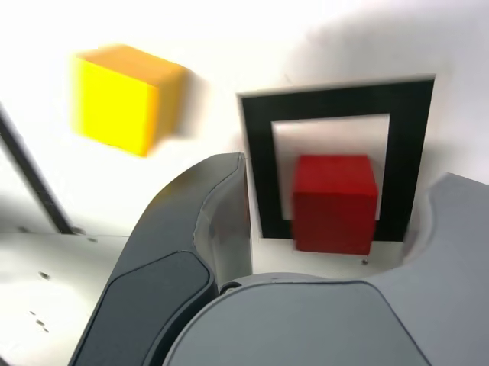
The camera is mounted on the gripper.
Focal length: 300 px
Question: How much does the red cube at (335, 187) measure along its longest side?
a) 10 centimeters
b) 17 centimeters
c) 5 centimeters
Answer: c

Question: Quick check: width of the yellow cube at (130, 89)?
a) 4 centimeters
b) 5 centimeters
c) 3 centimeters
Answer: b

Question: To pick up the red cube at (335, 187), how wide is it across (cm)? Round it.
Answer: 4 centimeters

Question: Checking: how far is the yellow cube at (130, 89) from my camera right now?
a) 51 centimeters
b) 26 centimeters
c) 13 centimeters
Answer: c

